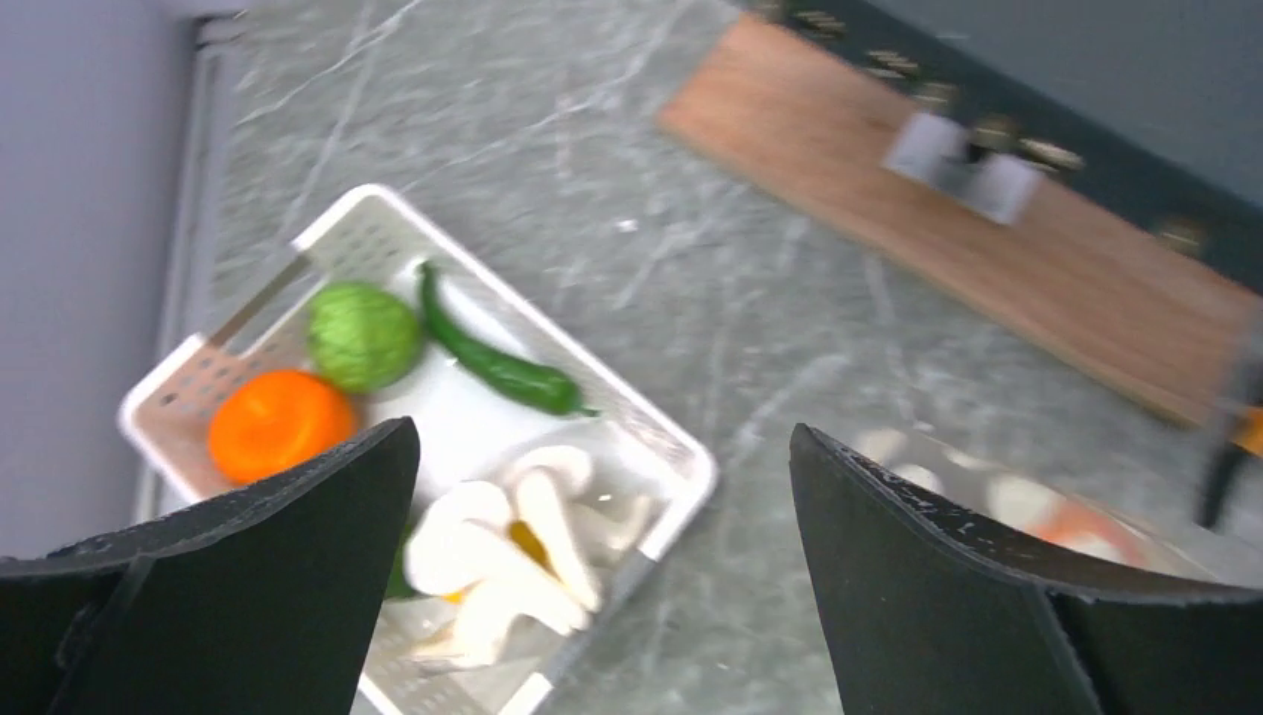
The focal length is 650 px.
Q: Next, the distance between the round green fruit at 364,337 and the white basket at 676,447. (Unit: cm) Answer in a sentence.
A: Between the round green fruit at 364,337 and the white basket at 676,447, the distance is 20.7 centimeters.
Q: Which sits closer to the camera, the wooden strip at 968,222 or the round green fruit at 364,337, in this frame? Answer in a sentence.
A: Of the wooden strip at 968,222 and the round green fruit at 364,337, the lower depth value goes to the round green fruit.
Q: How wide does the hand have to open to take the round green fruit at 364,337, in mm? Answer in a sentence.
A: The round green fruit at 364,337 has a width of 70 millimeters.
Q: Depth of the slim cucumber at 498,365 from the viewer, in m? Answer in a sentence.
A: The range from the camera to the slim cucumber at 498,365 is 0.430 meters.
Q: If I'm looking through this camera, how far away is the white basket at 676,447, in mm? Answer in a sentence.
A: The camera sees the white basket at 676,447 at a depth of 378 millimeters.
